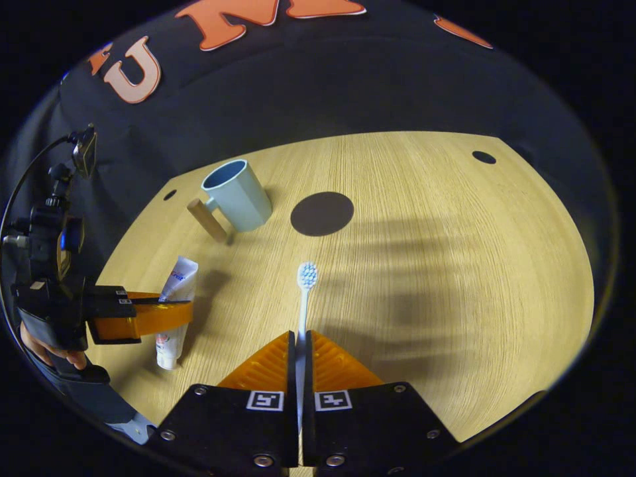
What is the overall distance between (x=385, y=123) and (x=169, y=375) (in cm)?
66.8

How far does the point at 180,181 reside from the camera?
1.899 feet

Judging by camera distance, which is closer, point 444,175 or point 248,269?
point 248,269

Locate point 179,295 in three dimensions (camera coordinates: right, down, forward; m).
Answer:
(-0.148, 0.069, 0.186)

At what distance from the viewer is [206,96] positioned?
354 mm

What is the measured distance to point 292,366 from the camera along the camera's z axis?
0.315ft

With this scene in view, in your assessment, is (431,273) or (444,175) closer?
(431,273)

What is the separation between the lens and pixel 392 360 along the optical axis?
15.3 cm

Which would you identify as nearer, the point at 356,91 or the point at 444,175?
the point at 444,175

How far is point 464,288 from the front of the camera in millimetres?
177

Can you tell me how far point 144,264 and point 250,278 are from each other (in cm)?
28.8

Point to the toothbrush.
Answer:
[305, 291]

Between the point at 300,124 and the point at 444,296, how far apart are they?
0.497m

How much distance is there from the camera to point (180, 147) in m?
0.497

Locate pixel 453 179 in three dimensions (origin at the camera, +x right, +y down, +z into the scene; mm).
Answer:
(225, -110, 285)

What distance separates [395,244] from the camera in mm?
236

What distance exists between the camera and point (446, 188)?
0.276 meters

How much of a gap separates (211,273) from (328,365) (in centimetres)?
23.5
